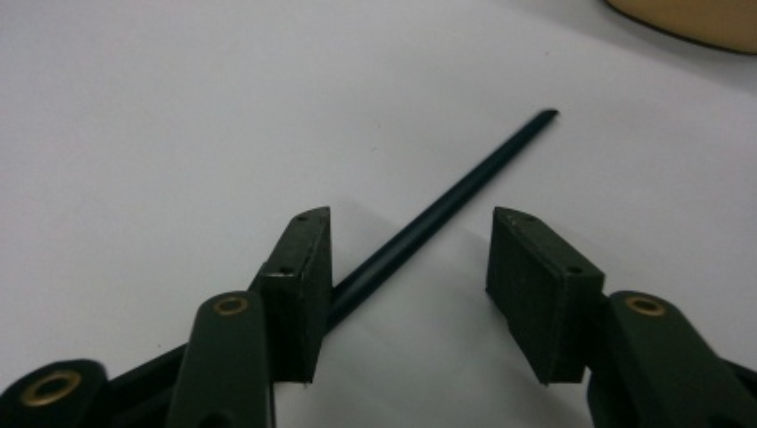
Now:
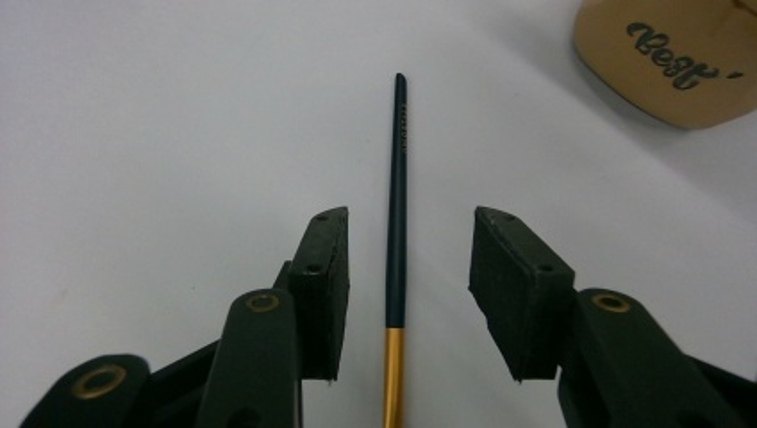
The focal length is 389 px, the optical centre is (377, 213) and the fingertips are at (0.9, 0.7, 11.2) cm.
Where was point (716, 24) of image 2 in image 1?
out of view
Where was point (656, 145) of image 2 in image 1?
[735, 78]
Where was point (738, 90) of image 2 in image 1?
out of view
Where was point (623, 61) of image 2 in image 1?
out of view
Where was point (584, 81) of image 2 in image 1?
[622, 28]
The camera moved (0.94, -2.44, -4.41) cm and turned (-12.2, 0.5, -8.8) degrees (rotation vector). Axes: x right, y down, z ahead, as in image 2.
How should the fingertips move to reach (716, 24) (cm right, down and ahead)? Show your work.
Same point in image 1: out of view, so can't triangulate
Depth by eye ~ 12.2 cm
Right of the camera = (x - centre x) * depth / focal length = (716 - 377) * 12.2 / 389 = 10.6 cm
Down from the camera = (y - centre y) * depth / focal length = (24 - 213) * 12.2 / 389 = -5.9 cm
From the fingertips = (right, down, depth) - fingertips = (10.6, -5.9, 12.2) - (0.9, 0.7, 11.2) = (9.7, -6.6, 1.0) cm
Would closing now pinch that exact spot? no
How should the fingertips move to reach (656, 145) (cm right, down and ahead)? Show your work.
Same point in image 1: (735, 78)
Lens distortion: small
Corrected for the turn = (735, 78) rotated by (12.2, -0.5, 8.8) degrees = (784, 42)
Disparity in x = 784 - 656 = 128 px
Pixels from centre = 784 - 377 = 407 px
Depth = (focal length * move right - pixels from centre * move ahead) / disparity = (389 * 0.94 - 407 * (-4.41)) / 128 = (365.66 - (-1794.87)) / 128 = 2160.53 / 128 = 16.9 cm
Right of the camera = (x - centre x) * depth / focal length = (656 - 377) * 16.9 / 389 = 12.1 cm
Down from the camera = (y - centre y) * depth / focal length = (145 - 213) * 16.9 / 389 = -3.0 cm
From the fingertips = (right, down, depth) - fingertips = (12.1, -3.0, 16.9) - (0.9, 0.7, 11.2) = (11.2, -3.7, 5.7) cm
Would closing now pinch that exact spot? no
